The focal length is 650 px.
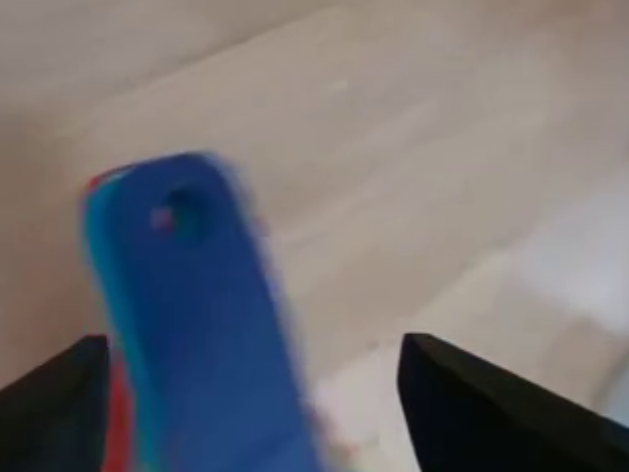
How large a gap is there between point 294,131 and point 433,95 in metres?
0.074

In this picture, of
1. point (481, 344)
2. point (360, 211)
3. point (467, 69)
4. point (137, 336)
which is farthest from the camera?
point (481, 344)

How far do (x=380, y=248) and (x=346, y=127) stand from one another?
56 mm

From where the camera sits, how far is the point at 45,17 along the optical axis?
15.1 cm

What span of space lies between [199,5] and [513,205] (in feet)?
0.672

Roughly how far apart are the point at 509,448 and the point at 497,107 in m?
0.244

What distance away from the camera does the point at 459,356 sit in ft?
0.327

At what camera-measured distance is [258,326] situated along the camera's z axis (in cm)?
13.5

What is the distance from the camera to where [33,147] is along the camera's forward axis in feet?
0.511

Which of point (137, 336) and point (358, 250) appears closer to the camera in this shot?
point (137, 336)

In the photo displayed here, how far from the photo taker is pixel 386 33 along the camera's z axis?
0.790 ft

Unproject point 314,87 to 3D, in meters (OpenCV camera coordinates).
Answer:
(-0.001, -0.050, 0.222)

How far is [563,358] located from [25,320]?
13.76 inches

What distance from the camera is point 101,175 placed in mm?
172

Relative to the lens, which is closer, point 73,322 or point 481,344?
point 73,322

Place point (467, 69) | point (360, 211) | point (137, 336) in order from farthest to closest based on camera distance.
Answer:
point (467, 69), point (360, 211), point (137, 336)

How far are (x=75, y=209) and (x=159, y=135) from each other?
0.033 m

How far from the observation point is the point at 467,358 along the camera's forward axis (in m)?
0.099

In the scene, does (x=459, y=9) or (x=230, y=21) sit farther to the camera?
(x=459, y=9)

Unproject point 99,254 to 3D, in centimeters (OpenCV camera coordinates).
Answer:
(-4.0, 0.3, 11.5)

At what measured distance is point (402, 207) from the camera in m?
0.274

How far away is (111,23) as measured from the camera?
0.537 feet

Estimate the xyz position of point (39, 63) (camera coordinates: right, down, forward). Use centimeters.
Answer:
(-6.8, -4.3, 15.2)
